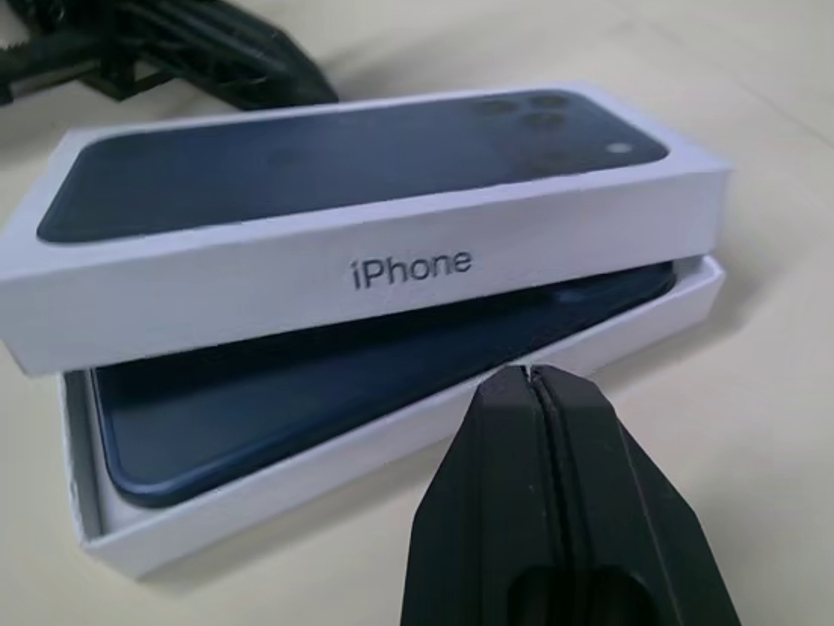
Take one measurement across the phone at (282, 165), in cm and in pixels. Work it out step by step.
Physical size ≈ 14.3 cm
Edge pixels: (57, 194), (625, 123)
Size in the image = √((625 − 57)² + (194 − 123)²) = 572 px
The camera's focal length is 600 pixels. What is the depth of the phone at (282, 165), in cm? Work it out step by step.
Distance from the camera = focal length × physical size / size in the image = 600 × 14.3 / 572 = 15.0 cm
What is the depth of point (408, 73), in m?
0.260
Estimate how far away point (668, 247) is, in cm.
14.7
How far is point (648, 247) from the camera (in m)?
0.145
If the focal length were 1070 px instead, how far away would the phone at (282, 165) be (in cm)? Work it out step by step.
Distance from the camera = focal length × physical size / size in the image = 1070 × 14.3 / 572 = 26.8 cm
